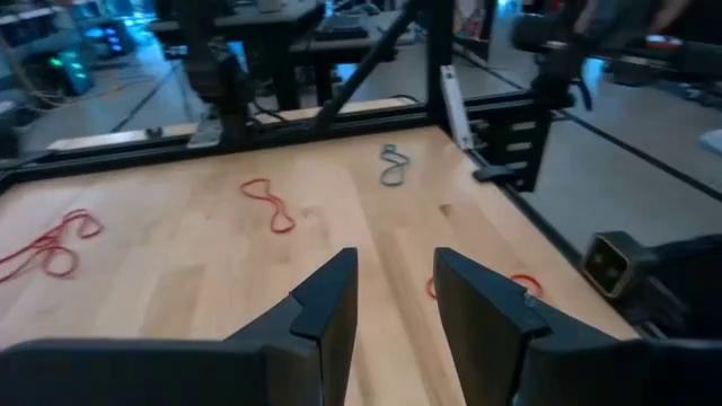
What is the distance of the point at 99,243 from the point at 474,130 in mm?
622

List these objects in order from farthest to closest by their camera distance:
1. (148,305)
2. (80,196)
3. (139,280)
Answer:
(80,196) → (139,280) → (148,305)

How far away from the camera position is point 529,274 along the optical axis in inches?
14.06

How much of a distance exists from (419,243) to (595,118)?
2.835 m

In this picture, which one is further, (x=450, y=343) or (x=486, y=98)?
(x=486, y=98)

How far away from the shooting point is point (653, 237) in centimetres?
154.8

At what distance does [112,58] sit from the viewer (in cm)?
489.2

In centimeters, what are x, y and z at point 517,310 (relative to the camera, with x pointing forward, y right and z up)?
(6.7, 2.8, -1.9)

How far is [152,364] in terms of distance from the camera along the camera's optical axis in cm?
3.5

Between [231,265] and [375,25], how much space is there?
3.279 feet

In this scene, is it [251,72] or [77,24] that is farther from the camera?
[77,24]

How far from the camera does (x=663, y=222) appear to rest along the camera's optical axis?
1.622 m

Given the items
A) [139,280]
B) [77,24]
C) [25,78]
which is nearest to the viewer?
[139,280]

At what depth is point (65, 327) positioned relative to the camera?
0.339 meters

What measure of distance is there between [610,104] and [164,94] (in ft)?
13.562

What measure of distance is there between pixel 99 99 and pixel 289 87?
12.392 ft

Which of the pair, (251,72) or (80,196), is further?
(251,72)

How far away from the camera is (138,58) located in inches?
202.75

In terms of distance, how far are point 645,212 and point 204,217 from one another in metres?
1.949

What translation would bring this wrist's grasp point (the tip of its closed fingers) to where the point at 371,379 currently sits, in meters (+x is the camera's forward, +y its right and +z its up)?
(0.168, -0.004, -0.113)

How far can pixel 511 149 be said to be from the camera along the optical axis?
72.1 cm

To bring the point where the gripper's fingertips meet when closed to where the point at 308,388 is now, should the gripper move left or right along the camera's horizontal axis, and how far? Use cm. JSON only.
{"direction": "left", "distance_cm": 1.8}

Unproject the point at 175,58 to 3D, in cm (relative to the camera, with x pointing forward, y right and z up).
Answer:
(114.5, -59.6, 46.9)

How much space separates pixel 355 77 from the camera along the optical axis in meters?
0.609

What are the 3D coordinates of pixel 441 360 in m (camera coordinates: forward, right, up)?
(0.288, 0.061, -0.121)

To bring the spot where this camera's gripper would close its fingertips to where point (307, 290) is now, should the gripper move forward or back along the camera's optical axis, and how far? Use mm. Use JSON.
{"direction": "back", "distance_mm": 33}

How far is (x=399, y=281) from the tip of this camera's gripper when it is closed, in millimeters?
260
